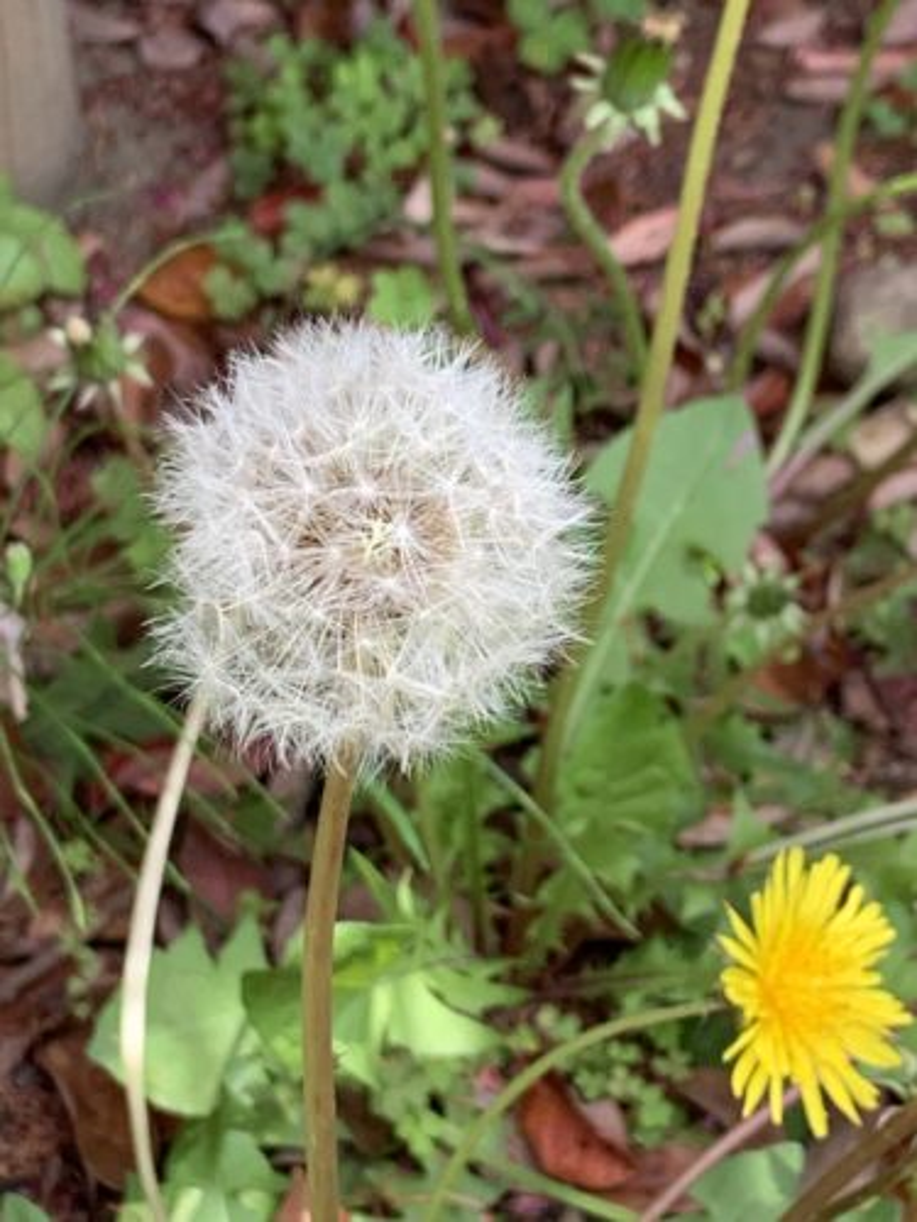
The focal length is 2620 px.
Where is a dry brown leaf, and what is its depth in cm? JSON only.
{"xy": [568, 1140], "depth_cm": 46.6}
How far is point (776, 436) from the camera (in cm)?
56.5
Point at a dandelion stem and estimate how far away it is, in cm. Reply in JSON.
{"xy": [602, 243], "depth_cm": 44.0}
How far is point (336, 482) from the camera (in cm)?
33.5
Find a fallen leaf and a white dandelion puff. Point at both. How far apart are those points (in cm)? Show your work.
Fallen leaf: at (91, 1108), depth ≈ 45.8 cm
White dandelion puff: at (365, 543), depth ≈ 33.0 cm
Offset across the image ≈ 10.9 cm
Depth offset = 45.8 − 33.0 = 12.8 cm
Straight-line distance = √(offset across the image² + depth offset²) = √(10.9² + 12.8²) = 16.8 cm
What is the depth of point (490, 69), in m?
0.604
